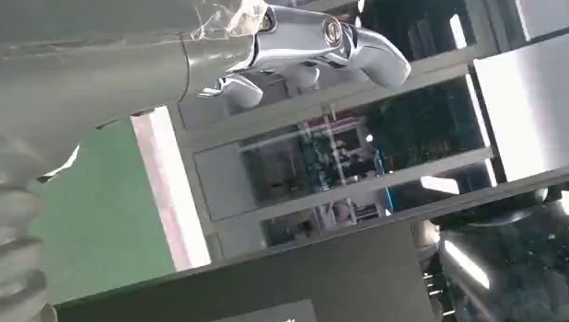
range to pixel (194,291) (cm)	37.4
range to pixel (410,255) (cm)	33.9
range to pixel (254,288) (cm)	36.4
range to pixel (236,291) (cm)	36.7
